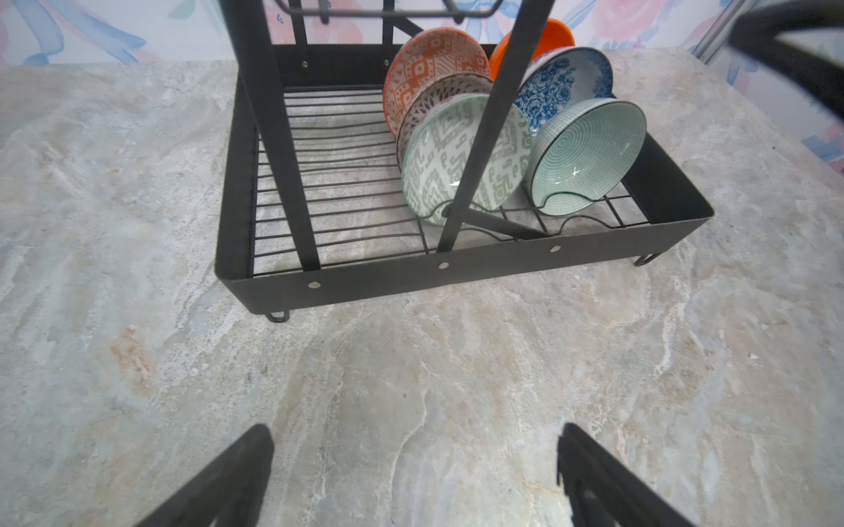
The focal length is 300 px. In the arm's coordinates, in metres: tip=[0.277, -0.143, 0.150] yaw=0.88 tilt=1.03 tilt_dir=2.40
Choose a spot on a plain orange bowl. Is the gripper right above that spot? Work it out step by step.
Plain orange bowl: at (558, 37)
Where the gripper would land: (395, 457)
Gap right in the picture: about 0.171 m
Gap up in the picture: about 0.382 m
Picture right, in the arm's axes = (cos(yaw), sin(yaw)) = (cos(0.88), sin(0.88)) = (0.637, 0.771)
Picture up, in the arm's axes = (-sin(yaw), cos(yaw)) = (-0.771, 0.637)
Move = gap right * picture right + gap up * picture up = 0.171 * (0.637, 0.771) + 0.382 * (-0.771, 0.637) = (-0.186, 0.375) m
Target = tip + move = (0.277, -0.143) + (-0.186, 0.375) = (0.091, 0.232) m
Distance to move = sqrt((-0.186)^2 + 0.375^2) = 0.419 m
Lined up (within 0.02 m)? 0.419 >= 0.02, so no
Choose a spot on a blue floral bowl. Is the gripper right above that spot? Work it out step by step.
Blue floral bowl: at (569, 75)
Where the gripper would land: (395, 457)
Gap right in the picture: about 0.182 m
Gap up in the picture: about 0.343 m
Picture right, in the arm's axes = (cos(yaw), sin(yaw)) = (cos(0.88), sin(0.88)) = (0.637, 0.771)
Picture up, in the arm's axes = (-sin(yaw), cos(yaw)) = (-0.771, 0.637)
Move = gap right * picture right + gap up * picture up = 0.182 * (0.637, 0.771) + 0.343 * (-0.771, 0.637) = (-0.149, 0.359) m
Target = tip + move = (0.277, -0.143) + (-0.149, 0.359) = (0.128, 0.216) m
Distance to move = sqrt((-0.149)^2 + 0.359^2) = 0.389 m
Lined up (within 0.02 m)? 0.389 >= 0.02, so no
